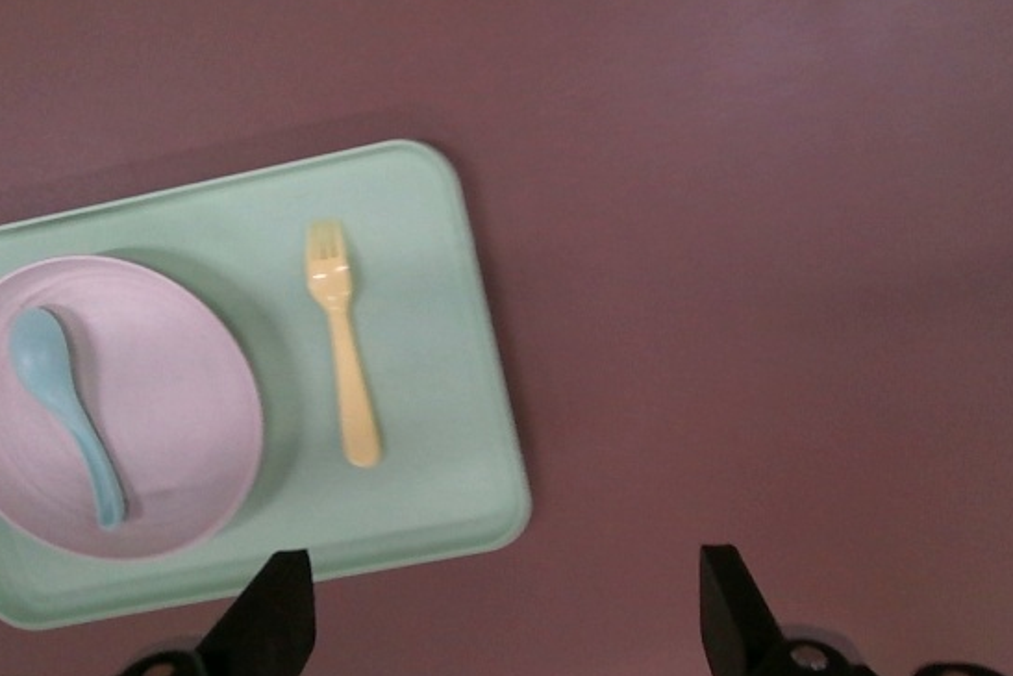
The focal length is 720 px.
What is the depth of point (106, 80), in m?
0.415
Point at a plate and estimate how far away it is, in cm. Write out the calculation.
Position in the image: (108, 406)
Endpoints: (111, 258), (111, 560)
Span in pixels = 560 − 258 = 302 px
Actual span ≈ 19.4 cm
Distance = focal length × actual span / span in pixels = 720 × 19.4 / 302 = 46.3 cm
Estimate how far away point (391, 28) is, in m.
0.407
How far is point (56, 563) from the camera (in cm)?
47.8
